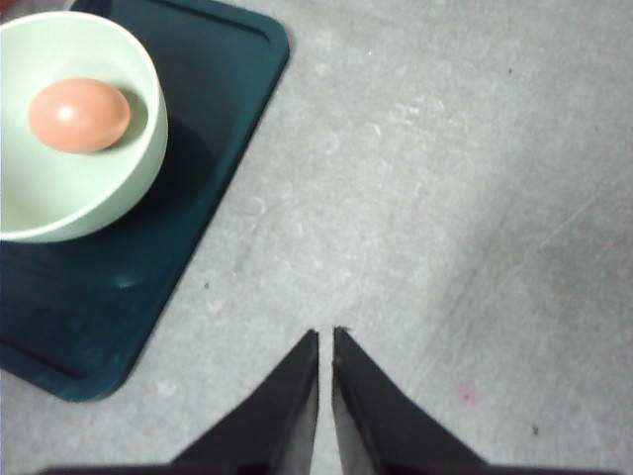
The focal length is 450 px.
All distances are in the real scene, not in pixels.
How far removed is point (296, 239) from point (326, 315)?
4.9 centimetres

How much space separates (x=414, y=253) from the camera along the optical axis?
264mm

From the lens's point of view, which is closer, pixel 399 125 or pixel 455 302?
pixel 455 302

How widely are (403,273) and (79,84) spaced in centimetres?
21.4

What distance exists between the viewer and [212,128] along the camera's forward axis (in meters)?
0.291

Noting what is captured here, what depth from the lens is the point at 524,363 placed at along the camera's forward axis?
24.3 centimetres

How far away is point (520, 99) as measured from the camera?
289 mm

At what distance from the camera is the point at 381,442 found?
7.2 centimetres

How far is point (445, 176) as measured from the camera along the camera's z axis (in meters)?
0.277

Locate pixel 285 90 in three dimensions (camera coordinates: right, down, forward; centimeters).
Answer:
(-2.7, -9.8, 30.1)

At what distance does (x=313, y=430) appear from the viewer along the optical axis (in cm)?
10.4

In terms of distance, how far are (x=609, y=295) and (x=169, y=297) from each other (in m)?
0.251

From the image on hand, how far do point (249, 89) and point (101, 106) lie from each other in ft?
0.299

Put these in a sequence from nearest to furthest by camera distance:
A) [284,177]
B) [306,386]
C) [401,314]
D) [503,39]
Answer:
[306,386]
[401,314]
[284,177]
[503,39]

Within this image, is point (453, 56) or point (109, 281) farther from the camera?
point (453, 56)

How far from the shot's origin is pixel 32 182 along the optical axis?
0.894ft

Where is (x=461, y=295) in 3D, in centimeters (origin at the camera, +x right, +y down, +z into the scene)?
(7.8, 3.4, 25.6)

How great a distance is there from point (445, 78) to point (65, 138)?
9.19 inches

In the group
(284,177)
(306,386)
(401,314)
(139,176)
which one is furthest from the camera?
(284,177)

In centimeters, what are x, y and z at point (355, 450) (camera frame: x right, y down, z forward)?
(0.6, 4.0, 8.4)

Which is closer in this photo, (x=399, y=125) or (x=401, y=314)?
(x=401, y=314)

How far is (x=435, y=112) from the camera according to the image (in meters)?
0.290

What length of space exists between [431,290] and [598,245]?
10.0 centimetres
